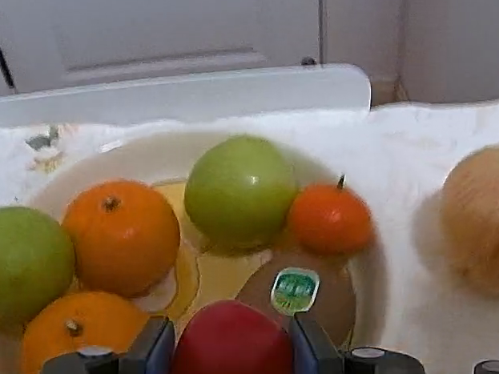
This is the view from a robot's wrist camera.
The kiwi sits 0.243 m from the camera.
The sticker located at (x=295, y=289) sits 0.242 m from the camera.
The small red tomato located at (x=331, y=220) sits 0.259 m from the camera.
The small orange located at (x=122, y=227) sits 0.270 m from the camera.
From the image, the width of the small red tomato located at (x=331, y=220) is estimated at 0.037 m.
